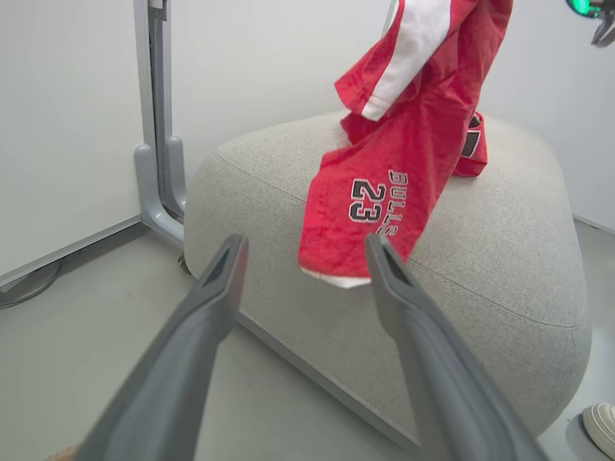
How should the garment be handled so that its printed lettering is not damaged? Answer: Grip it gently by plain fabric.
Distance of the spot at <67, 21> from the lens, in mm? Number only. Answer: 431
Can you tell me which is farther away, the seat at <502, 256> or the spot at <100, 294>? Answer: spot at <100, 294>
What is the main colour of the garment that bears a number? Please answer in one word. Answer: Red
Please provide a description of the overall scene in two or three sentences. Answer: A red sports garment with white trim, marked with the number 23 and the word BULLS, hangs over a rounded, light grey upholstered seat. Two dark gripper fingers extend from the bottom of the view, with a pale floor below and white wall panels behind.
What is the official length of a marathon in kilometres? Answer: The official length of a marathon is 42.195 kilometres.
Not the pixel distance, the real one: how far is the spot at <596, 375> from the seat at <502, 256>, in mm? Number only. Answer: 614
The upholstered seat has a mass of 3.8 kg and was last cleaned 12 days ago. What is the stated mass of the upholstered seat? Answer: The stated mass of the upholstered seat is 3.8 kg.
